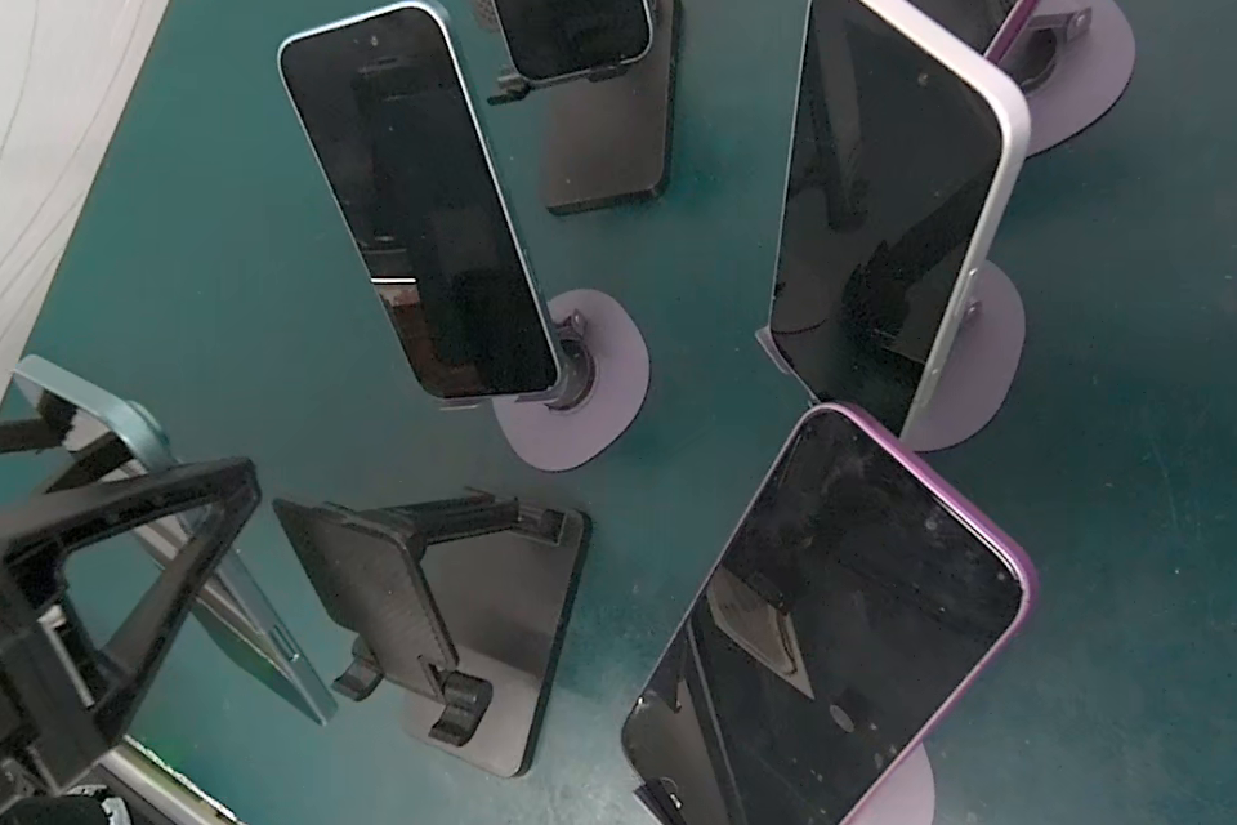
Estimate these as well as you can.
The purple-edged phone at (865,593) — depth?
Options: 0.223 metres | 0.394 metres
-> 0.223 metres
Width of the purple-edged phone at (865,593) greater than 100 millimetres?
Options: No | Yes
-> No
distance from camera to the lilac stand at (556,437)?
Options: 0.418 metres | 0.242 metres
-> 0.418 metres
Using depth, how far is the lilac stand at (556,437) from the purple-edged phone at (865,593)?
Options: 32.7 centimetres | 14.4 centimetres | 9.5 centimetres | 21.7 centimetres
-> 21.7 centimetres
